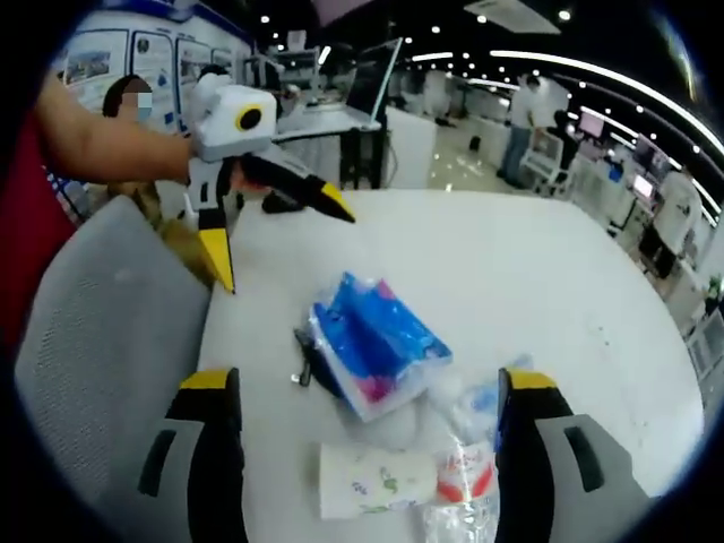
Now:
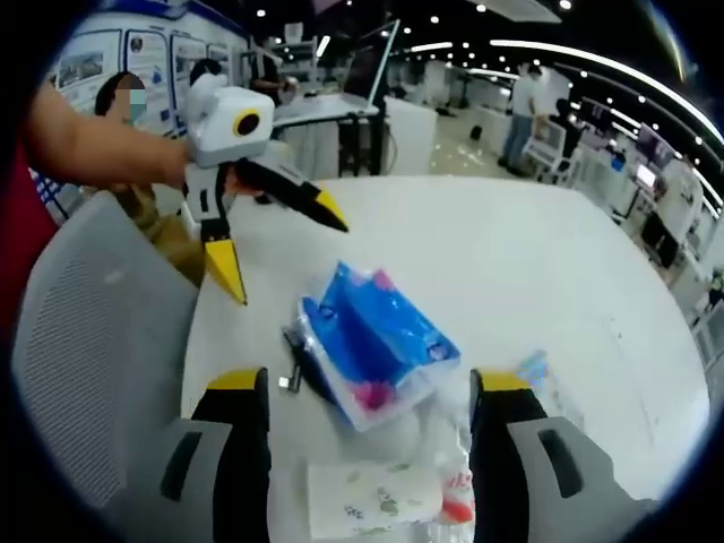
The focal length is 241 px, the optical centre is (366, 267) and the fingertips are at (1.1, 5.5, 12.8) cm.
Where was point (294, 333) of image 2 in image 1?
[305, 334]
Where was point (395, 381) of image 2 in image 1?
[395, 376]
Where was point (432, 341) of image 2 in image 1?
[428, 342]
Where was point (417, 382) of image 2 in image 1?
[415, 378]
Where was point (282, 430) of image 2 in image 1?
[293, 420]
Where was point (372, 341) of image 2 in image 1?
[376, 341]
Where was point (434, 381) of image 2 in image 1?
[430, 378]
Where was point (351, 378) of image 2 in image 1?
[357, 373]
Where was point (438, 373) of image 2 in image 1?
[433, 371]
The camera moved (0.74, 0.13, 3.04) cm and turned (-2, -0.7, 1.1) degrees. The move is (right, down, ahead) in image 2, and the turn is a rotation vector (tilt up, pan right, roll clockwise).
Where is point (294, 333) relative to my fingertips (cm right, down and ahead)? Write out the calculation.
Same point in image 1: (305, 334)
Lens distortion: small
Corrected for the turn = (305, 334) rotated by (2, 0.7, -1.1) degrees = (310, 326)
Parallax in x = 310 - 294 = 16 px
Pixels from centre = 310 - 366 = -56 px
Depth = (focal length · move right - pixels from centre · move ahead) / parallax = (241 · 0.74 - (-56) · 3.04) / 16 = (178.34 - (-170.24)) / 16 = 348.58 / 16 = 21.8 cm
Right of the camera ≈ -6.9 cm
Down from the camera ≈ 6.3 cm
From the fingertips = (right, down, depth) - fingertips = (-6.9, 6.3, 21.8) - (1.1, 5.5, 12.8) = (-8.0, 0.8, 9.0) cm
Would closing now pinch that exact spot? no
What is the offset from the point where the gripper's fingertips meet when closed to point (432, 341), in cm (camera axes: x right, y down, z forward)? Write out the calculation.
Same point in image 1: (428, 342)
Lens distortion: small
Corrected for the turn = (428, 342) rotated by (2, 0.7, -1.1) degrees = (432, 332)
Parallax in y = 332 - 341 = -9 px, too small to triangulate
Depth ≈ 19.2 cm
Right of the camera ≈ 5.6 cm
Down from the camera ≈ 6.3 cm
From the fingertips = (right, down, depth) - fingertips = (5.6, 6.3, 19.2) - (1.1, 5.5, 12.8) = (4.5, 0.8, 6.4) cm
Would closing now pinch that exact spot? no
